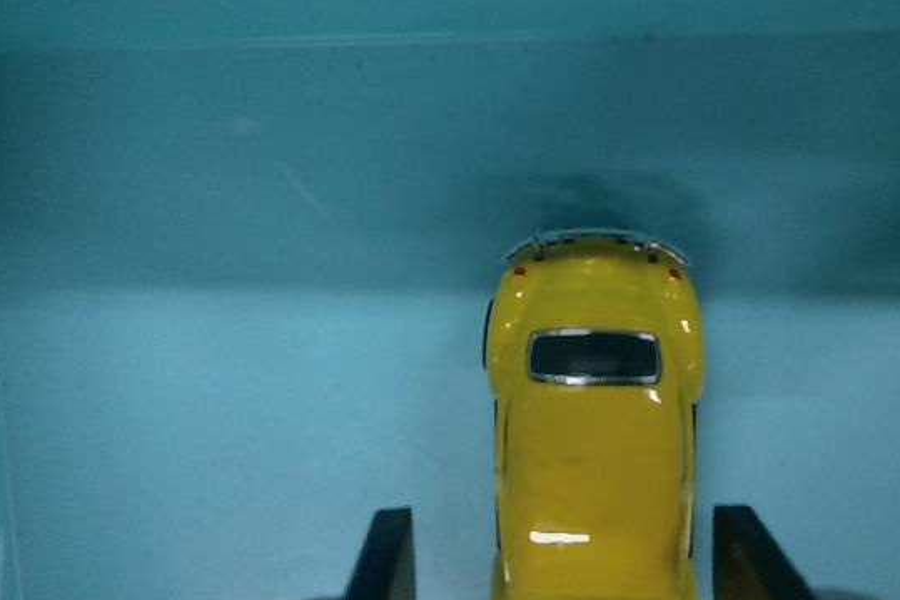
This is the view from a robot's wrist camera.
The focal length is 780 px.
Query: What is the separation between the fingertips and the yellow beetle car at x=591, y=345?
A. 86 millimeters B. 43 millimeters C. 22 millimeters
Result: B
